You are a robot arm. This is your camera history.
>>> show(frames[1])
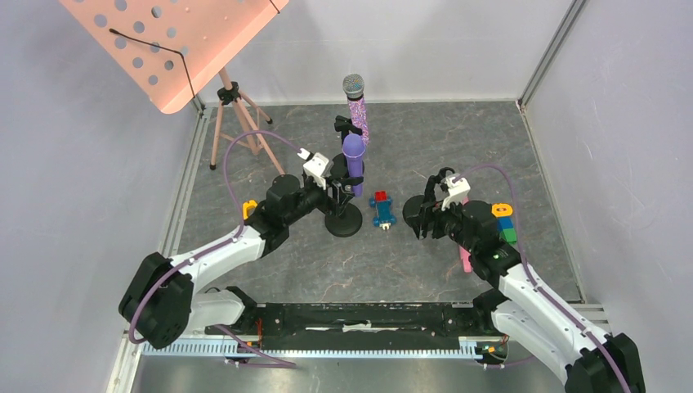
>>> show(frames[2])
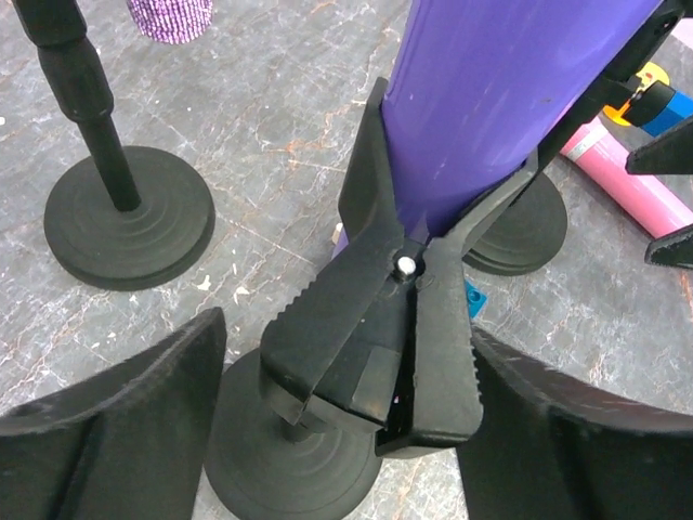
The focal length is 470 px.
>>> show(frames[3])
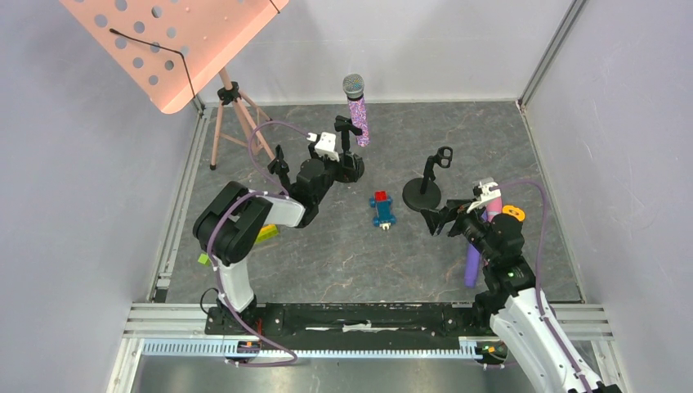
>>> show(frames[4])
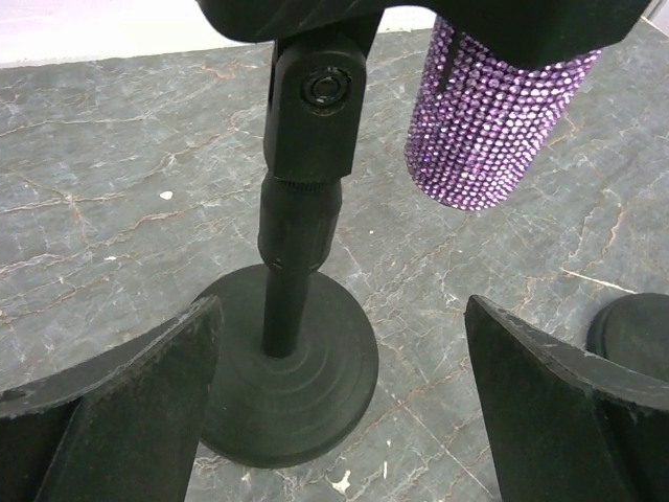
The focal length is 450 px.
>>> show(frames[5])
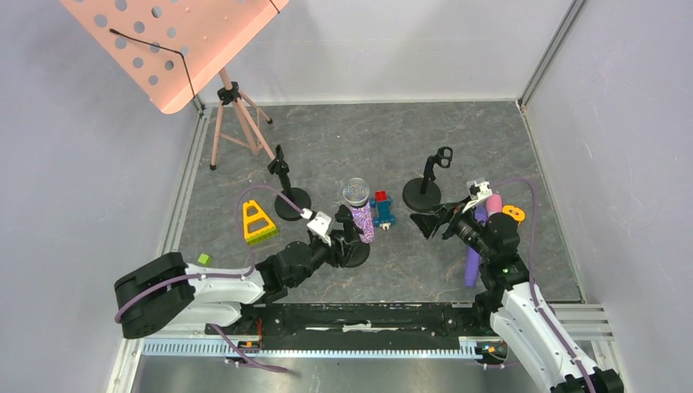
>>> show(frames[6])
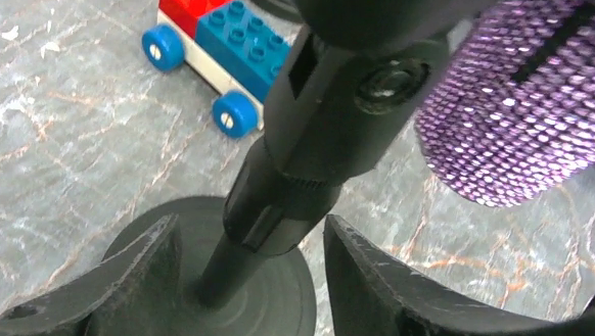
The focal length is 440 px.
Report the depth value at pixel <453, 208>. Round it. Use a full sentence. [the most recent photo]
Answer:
The camera's distance to pixel <453, 208> comes out to 12 in.
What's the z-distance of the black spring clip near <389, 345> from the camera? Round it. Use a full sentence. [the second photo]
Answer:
The black spring clip near <389, 345> has a depth from the camera of 3 in.
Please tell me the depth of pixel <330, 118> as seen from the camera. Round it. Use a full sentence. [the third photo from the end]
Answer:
In camera coordinates, pixel <330, 118> has a depth of 4 in.
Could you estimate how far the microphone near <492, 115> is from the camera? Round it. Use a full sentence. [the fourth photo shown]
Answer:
The microphone near <492, 115> lies at roughly 4 in from the camera.
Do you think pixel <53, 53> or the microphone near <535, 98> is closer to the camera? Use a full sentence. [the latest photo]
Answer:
Of pixel <53, 53> and the microphone near <535, 98>, the one in front from the camera's view is the microphone near <535, 98>.
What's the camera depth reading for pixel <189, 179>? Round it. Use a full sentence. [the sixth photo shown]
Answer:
The photo places pixel <189, 179> at a depth of 10 in.
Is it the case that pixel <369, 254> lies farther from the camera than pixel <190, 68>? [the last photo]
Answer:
no
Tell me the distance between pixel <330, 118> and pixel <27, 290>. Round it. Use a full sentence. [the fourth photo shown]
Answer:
Measured in 3D, the distance from pixel <330, 118> to pixel <27, 290> is 9 in.
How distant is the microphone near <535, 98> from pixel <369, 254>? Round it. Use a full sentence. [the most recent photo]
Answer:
Measured in 3D, the distance from pixel <369, 254> to the microphone near <535, 98> is 2 in.
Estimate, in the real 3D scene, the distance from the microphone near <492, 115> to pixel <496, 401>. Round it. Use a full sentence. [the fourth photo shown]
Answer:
From the microphone near <492, 115> to pixel <496, 401> it is 3 in.
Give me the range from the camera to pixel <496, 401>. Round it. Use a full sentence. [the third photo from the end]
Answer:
Pixel <496, 401> sits 5 in from the camera.
